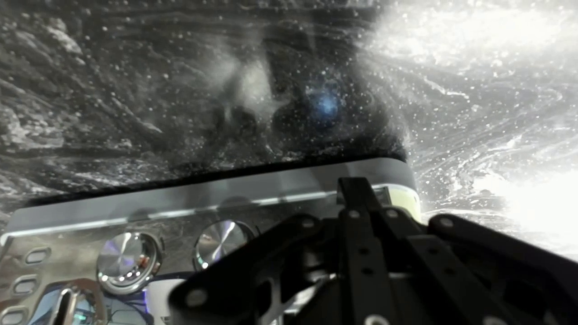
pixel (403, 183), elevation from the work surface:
2.7 cm
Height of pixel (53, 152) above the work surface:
0.0 cm
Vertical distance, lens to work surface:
12.5 cm
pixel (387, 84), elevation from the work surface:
0.0 cm
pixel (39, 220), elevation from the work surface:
1.8 cm
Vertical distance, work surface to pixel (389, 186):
2.9 cm
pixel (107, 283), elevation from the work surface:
6.4 cm
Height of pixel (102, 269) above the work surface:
6.0 cm
